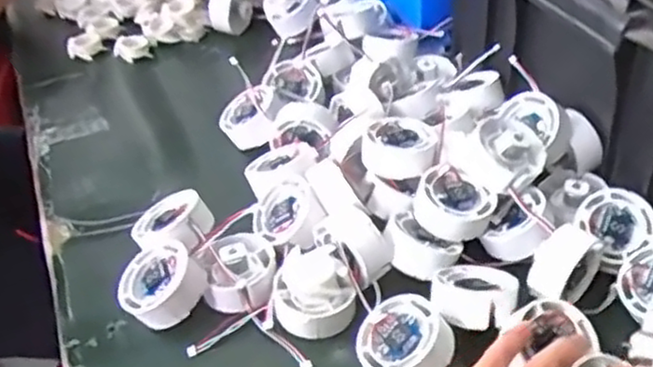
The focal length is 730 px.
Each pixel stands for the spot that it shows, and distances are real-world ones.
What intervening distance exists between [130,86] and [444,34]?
1.058 feet

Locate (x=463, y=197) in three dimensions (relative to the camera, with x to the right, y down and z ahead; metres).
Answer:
(0.095, 0.009, 0.502)

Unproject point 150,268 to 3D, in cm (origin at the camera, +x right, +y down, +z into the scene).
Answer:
(-11.7, 5.7, 49.2)

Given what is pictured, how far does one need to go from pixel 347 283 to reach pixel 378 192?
0.270 ft

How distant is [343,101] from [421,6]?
0.149 m

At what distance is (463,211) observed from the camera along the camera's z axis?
1.614 feet

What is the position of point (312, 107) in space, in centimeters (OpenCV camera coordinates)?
(-1.1, -6.0, 58.0)

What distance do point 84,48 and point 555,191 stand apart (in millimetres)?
521

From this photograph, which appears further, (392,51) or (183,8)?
(183,8)

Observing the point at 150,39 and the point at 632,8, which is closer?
the point at 632,8

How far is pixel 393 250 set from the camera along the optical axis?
19.22 inches

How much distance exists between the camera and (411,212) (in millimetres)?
511

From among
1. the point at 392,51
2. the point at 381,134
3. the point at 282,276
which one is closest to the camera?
the point at 282,276

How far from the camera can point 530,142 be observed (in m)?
0.507

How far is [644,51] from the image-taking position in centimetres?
48.1

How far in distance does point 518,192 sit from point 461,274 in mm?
76

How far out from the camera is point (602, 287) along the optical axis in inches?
19.33

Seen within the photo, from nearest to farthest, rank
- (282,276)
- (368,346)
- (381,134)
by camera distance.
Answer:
(368,346)
(282,276)
(381,134)

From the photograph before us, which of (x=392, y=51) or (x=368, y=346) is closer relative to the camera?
(x=368, y=346)

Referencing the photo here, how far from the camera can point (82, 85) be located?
2.493 feet

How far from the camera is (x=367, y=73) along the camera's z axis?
0.647 metres

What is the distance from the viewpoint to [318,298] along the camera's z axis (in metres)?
0.476

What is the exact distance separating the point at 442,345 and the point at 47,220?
1.084 ft
